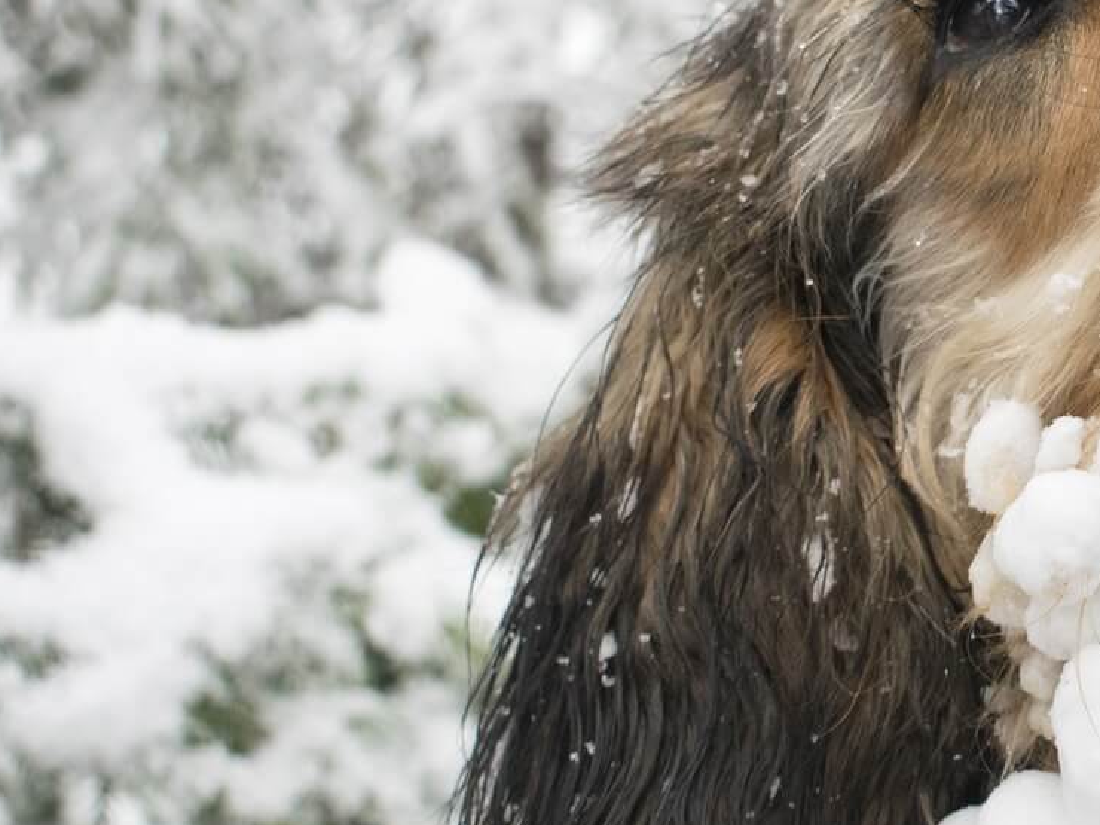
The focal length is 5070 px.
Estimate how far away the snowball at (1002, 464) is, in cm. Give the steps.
Opposite edges: (1014, 400), (987, 514)
Real span ≈ 2.0 cm
Span in the image = √((1014 − 987)² + (514 − 400)²) = 117 px
Distance from the camera = focal length × real span / span in the image = 5070 × 2.0 / 117 = 86.7 cm
